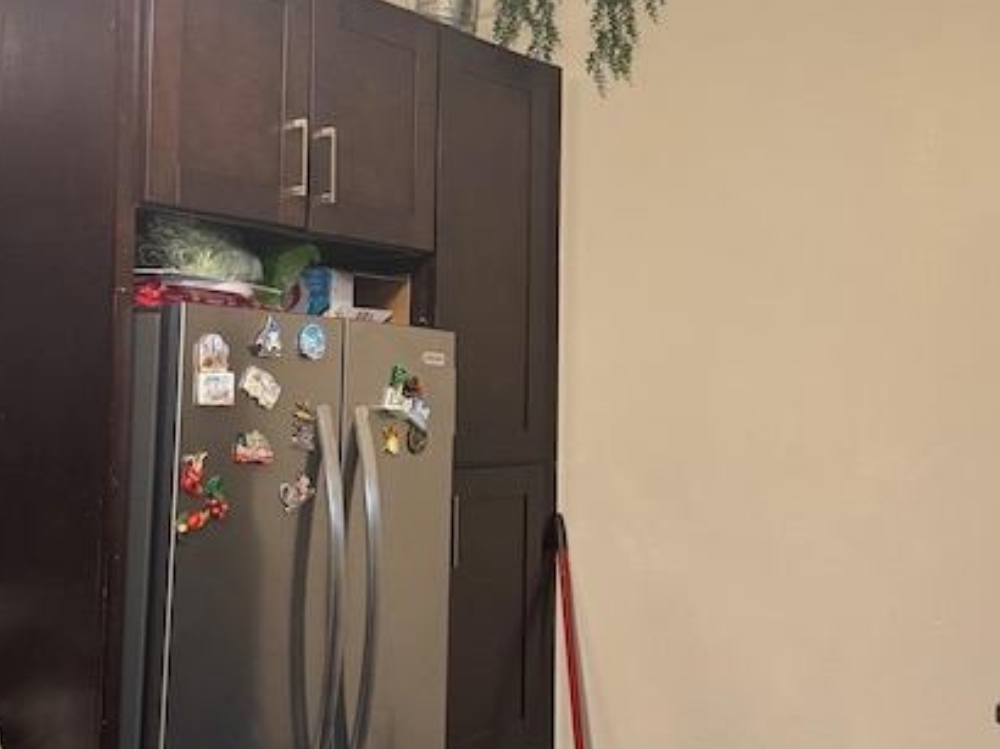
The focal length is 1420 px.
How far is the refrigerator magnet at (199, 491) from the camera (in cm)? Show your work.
Opposite edges: (203, 452), (196, 534)
Actual span ≈ 14.1 cm
Apparent span = √((203 − 196)² + (534 − 452)²) = 82 px
Depth = focal length × actual span ÷ apparent span = 1420 × 14.1 ÷ 82 = 244.2 cm
